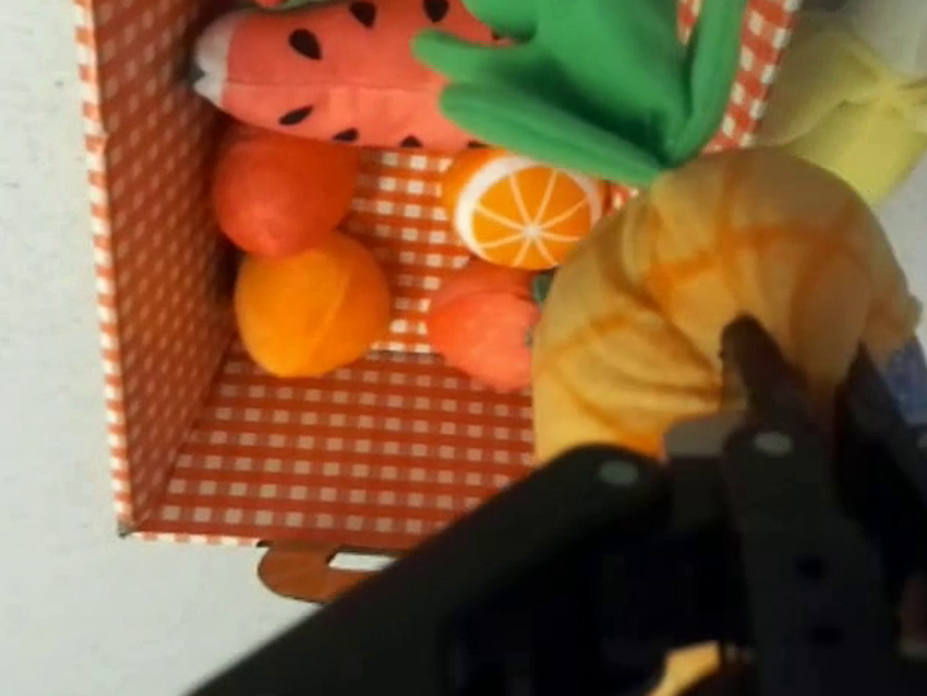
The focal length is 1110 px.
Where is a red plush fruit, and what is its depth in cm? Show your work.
Position in the image: (480, 318)
Opposite edges: (474, 377), (488, 264)
Size in pixels = √((488 − 474)² + (377 − 264)²) = 114 px
Real size ≈ 4.2 cm
Distance from the camera = focal length × real size / size in pixels = 1110 × 4.2 / 114 = 40.9 cm
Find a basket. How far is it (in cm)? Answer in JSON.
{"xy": [318, 466], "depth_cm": 40.9}
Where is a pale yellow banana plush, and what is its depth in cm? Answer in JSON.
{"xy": [889, 83], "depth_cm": 34.9}
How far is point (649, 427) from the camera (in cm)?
16.3
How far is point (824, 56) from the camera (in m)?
0.351
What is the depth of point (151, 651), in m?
0.580
